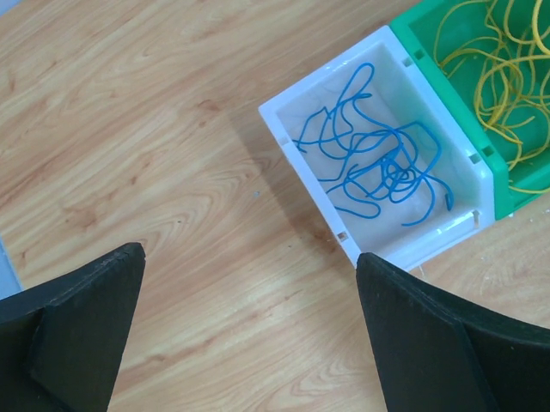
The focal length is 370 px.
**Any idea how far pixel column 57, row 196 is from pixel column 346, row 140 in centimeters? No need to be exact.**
32

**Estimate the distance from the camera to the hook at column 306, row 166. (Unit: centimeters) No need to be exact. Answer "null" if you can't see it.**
null

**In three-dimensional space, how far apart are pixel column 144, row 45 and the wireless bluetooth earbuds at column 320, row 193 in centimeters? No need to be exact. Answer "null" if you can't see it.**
null

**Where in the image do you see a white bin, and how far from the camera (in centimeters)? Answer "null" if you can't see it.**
column 304, row 180, 29 cm

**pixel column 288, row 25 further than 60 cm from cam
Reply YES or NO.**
NO.

